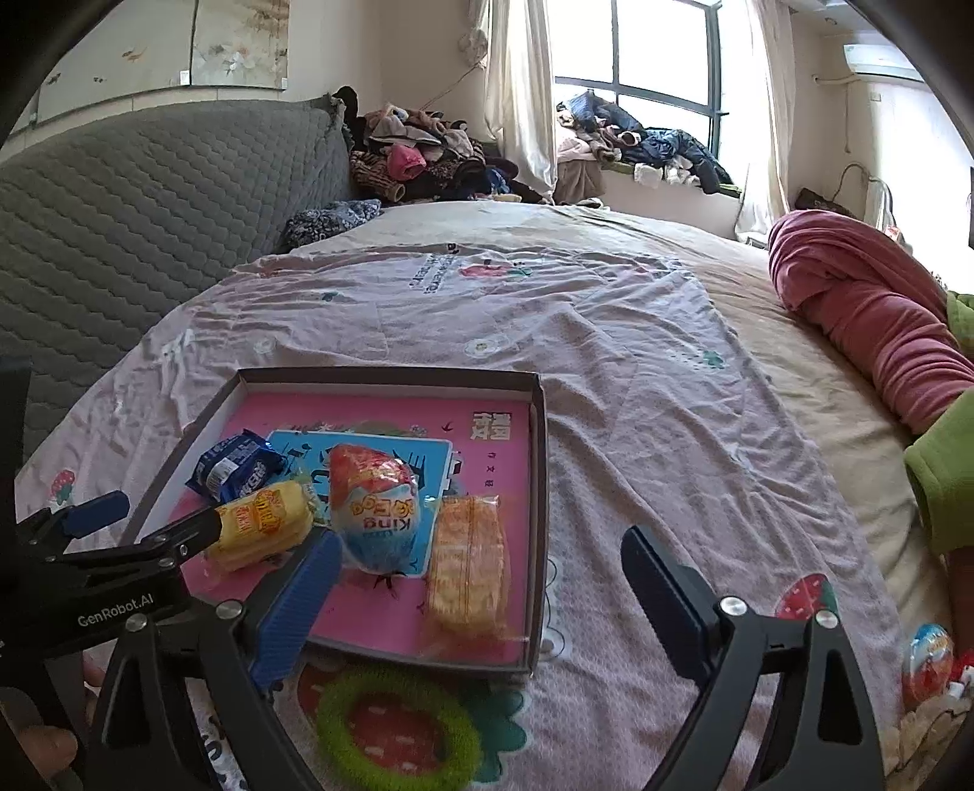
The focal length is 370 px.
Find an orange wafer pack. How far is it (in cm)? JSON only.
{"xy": [465, 562], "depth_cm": 18.3}
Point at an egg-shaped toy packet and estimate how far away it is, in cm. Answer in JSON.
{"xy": [374, 505], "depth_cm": 18.9}
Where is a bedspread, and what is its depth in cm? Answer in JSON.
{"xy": [609, 340], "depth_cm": 38.1}
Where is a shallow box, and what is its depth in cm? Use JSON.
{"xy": [539, 414], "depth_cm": 27.9}
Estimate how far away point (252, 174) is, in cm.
75.8
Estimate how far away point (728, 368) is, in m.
0.363
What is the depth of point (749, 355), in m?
0.363
